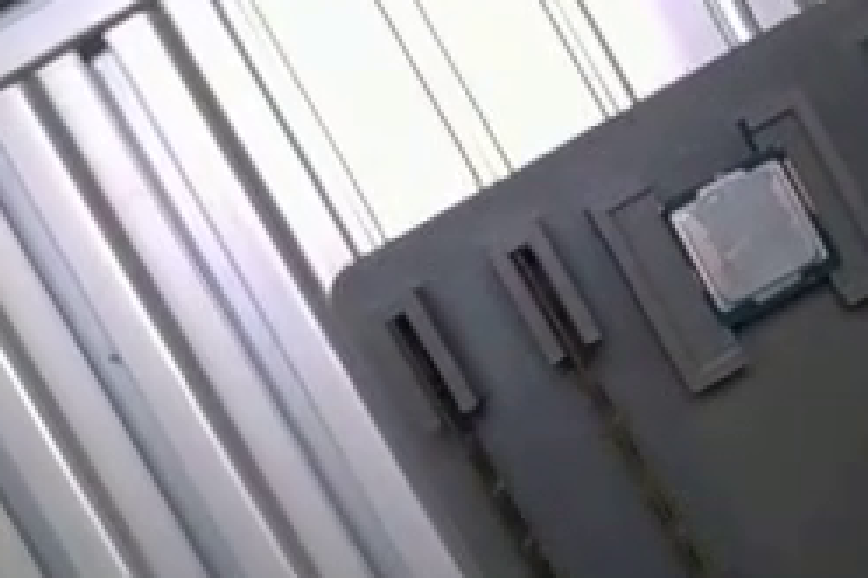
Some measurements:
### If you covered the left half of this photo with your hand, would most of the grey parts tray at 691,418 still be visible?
Yes

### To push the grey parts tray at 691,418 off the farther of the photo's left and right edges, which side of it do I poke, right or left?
Right

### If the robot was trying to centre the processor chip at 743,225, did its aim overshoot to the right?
No

